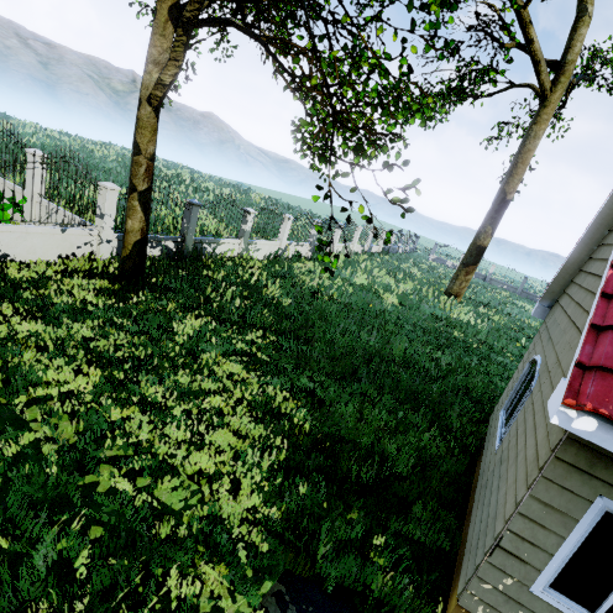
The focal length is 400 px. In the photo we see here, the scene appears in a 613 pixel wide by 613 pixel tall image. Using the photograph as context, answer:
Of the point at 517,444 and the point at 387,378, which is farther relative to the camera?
the point at 387,378

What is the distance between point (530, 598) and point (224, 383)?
19.7ft

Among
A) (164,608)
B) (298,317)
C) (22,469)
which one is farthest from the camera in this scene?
(298,317)

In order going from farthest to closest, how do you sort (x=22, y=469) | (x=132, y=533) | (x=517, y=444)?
1. (x=517, y=444)
2. (x=22, y=469)
3. (x=132, y=533)

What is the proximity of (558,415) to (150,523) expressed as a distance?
4626 millimetres

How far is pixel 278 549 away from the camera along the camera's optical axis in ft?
15.2

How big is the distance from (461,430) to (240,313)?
6.61 meters

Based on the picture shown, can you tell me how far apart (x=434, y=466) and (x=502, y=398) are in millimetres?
3141

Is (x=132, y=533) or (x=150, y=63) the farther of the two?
(x=150, y=63)

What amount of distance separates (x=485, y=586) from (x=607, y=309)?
10.9 ft

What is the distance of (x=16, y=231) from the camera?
402 inches

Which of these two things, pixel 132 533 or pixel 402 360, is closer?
pixel 132 533

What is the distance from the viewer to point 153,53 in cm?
910

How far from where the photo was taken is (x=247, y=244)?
18190 millimetres

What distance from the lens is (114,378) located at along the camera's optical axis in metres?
6.92

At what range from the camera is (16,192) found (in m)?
13.9

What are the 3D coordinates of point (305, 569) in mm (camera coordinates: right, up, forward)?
(-4, -3161, 4508)

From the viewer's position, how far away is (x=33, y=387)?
6.61 meters

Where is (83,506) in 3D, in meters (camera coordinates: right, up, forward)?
(-2.67, -2.42, 4.74)

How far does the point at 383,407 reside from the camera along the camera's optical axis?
347 inches

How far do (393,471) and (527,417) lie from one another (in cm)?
247

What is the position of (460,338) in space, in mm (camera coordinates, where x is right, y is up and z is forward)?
(6798, -1429, 16960)

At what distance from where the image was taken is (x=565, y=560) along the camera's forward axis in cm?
375
